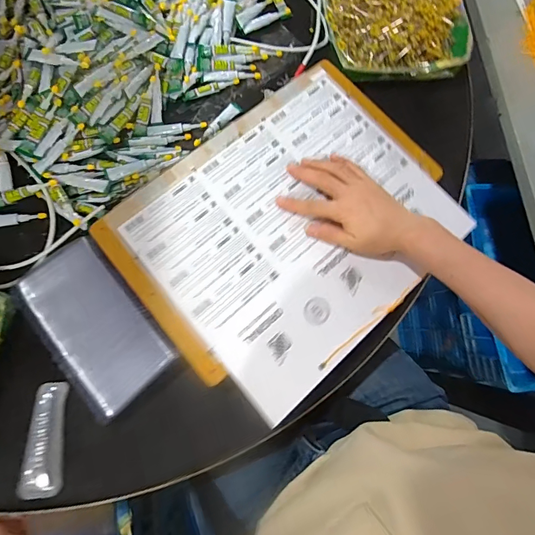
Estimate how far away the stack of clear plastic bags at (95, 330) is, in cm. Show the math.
Endpoints: (43, 261), (142, 392)
Physical size ≈ 19.0 cm
Size in the image = sqrt((142 - 43)^2 + (392 - 261)^2) = 164 px
Focal length ≈ 390 px
Depth = focal length * physical size / size in the image = 390 * 19.0 / 164 = 45.2 cm
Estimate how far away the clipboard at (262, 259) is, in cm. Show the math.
Endpoints: (174, 347), (398, 128)
Physical size ≈ 39.0 cm
Size in the image = sqrt((398 - 174)^2 + (347 - 128)^2) = 313 px
Depth = focal length * physical size / size in the image = 390 * 39.0 / 313 = 48.6 cm
